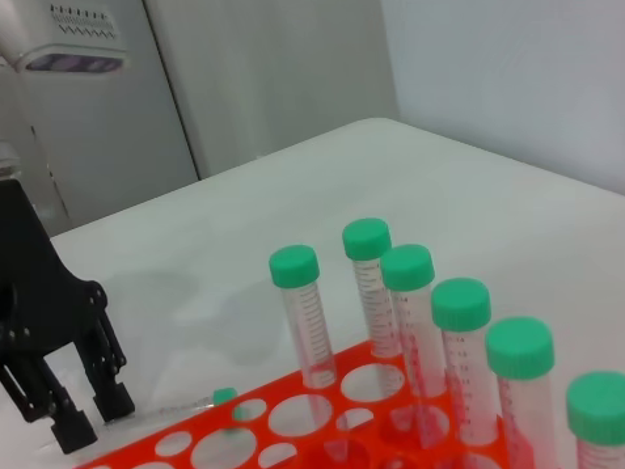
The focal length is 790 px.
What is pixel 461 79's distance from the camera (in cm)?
74.8

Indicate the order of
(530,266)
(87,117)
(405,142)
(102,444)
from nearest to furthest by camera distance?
1. (102,444)
2. (530,266)
3. (405,142)
4. (87,117)

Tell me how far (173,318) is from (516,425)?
34.3 cm

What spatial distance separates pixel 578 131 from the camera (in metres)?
0.640

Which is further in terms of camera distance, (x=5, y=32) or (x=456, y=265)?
(x=456, y=265)

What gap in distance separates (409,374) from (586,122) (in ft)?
1.163

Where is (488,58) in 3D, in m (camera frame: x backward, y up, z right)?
(-0.703, 0.155, 0.154)

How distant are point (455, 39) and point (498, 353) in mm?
522

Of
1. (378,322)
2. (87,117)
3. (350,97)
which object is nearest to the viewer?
(378,322)

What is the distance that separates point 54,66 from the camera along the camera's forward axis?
1.290 ft

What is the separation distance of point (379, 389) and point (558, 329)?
0.501 feet

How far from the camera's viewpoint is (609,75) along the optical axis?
0.589 meters

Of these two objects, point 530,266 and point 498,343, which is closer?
point 498,343

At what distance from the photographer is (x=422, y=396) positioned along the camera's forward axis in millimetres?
356

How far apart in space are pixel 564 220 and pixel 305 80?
36.71 inches

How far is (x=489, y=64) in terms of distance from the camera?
0.704m

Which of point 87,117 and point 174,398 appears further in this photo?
point 87,117

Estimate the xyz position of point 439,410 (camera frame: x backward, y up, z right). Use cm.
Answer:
(-35.0, -7.7, 5.5)

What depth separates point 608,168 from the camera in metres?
0.629

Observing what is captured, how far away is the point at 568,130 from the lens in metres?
0.651

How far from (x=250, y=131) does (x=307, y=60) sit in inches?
17.48

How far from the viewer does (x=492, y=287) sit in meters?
0.535

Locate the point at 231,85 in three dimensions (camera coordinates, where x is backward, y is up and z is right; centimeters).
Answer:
(-183.9, 34.7, -18.9)
